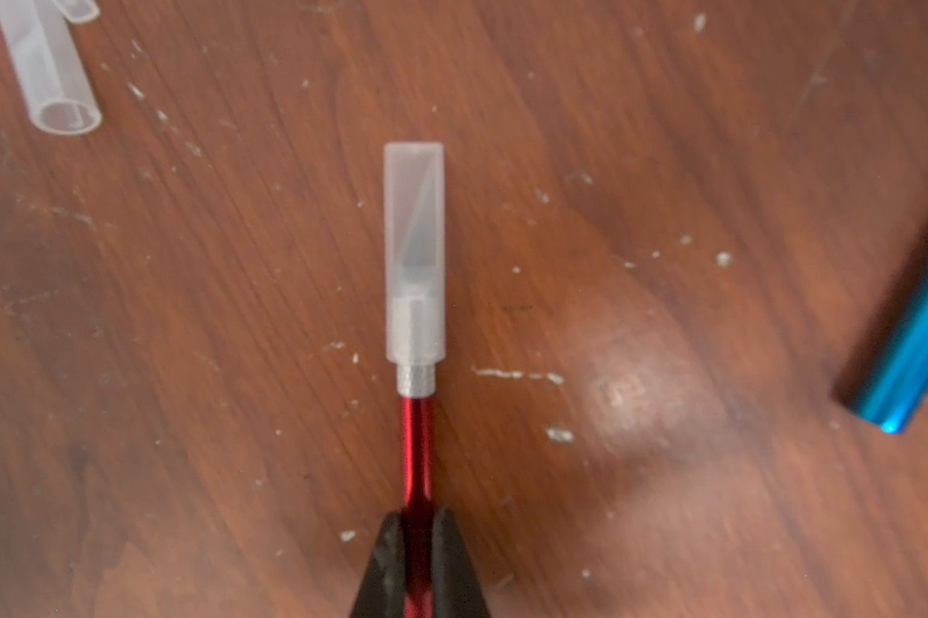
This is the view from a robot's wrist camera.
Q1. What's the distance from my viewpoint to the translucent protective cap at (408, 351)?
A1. It's roughly 3.4 in from the lens.

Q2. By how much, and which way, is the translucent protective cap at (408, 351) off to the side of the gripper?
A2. That's 0.1 in to the left.

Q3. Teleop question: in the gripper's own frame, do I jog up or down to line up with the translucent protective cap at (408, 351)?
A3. Go up.

